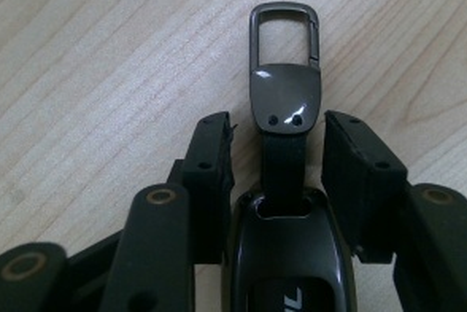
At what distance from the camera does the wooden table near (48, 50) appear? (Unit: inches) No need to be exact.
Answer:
5 in.
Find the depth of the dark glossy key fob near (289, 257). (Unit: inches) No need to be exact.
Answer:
3 in.
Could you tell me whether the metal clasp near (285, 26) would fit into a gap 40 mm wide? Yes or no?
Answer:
Yes.
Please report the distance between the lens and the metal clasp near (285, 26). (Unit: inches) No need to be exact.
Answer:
4 in.
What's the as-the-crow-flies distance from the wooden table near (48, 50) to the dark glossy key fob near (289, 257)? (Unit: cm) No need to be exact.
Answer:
10 cm.
